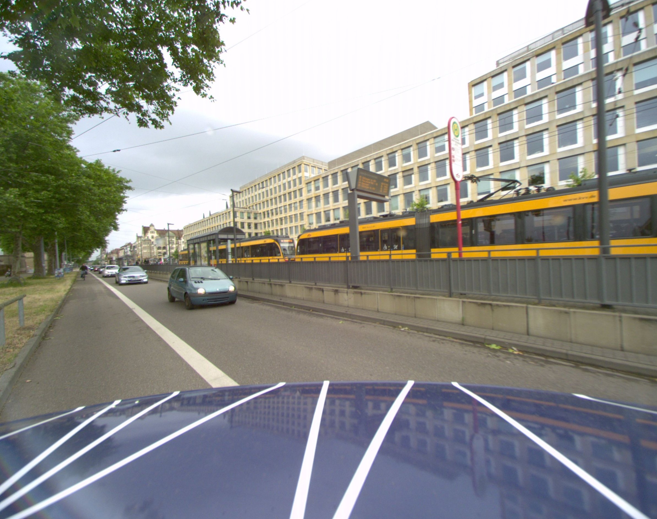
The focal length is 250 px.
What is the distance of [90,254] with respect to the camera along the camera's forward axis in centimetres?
7870

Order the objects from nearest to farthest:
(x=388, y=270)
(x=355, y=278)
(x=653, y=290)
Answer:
(x=653, y=290) < (x=388, y=270) < (x=355, y=278)

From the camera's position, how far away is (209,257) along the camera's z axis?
15254 mm

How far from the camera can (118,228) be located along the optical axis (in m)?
49.4

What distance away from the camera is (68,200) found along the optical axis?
20852 mm

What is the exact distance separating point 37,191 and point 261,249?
60.5 feet

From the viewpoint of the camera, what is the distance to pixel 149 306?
9.66m

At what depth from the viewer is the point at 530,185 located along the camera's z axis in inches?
1199

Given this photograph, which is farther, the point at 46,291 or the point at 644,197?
the point at 46,291

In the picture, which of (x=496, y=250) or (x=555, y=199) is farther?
(x=496, y=250)

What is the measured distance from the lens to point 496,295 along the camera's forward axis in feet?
15.0

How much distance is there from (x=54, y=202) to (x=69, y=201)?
8.88ft

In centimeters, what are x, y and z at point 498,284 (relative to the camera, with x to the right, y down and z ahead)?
(308, 45, 455)

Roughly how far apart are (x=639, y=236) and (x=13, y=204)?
108 ft

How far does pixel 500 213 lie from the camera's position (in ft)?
36.1

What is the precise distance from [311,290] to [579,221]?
400 inches

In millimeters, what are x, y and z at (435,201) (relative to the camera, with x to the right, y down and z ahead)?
(16240, -8853, 37783)

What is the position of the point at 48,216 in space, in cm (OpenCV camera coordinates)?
(-2083, -316, 1841)

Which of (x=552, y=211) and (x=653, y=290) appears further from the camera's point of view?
(x=552, y=211)

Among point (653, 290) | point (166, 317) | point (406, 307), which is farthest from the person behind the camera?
point (166, 317)

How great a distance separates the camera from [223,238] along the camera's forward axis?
1461 centimetres

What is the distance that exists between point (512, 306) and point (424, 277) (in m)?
1.64

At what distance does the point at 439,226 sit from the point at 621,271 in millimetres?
9754
